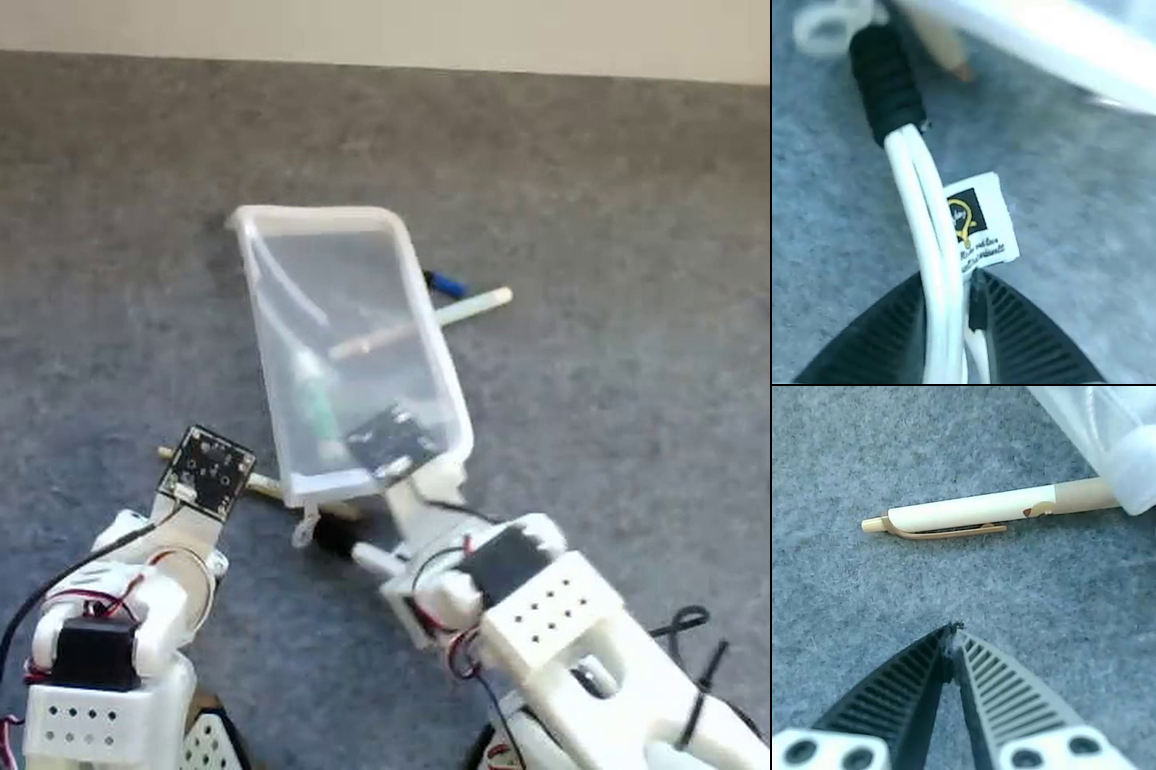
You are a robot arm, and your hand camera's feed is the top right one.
### Give me the width of the black sleeve @ x=884, y=81, please. (Unit: cm)
1.6cm

### Estimate the distance between the camera and the small label @ x=975, y=223. (Unit: cm)
12.9cm

### What's the distance from my viewpoint to the black sleeve @ x=884, y=81, in cm?
11.2cm

